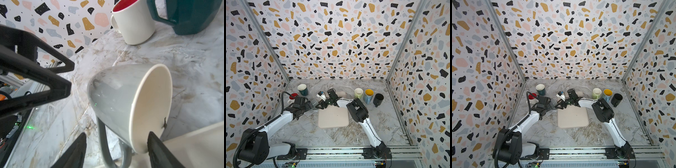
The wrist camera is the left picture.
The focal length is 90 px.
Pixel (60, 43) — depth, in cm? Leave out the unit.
46.4
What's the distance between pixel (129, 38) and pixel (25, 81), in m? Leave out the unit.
0.671
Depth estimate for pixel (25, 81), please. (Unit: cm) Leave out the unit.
58.9
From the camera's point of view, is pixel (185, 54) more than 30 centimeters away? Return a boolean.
false
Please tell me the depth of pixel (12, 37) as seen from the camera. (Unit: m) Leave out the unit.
0.119
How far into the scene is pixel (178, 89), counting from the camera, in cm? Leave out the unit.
13.0
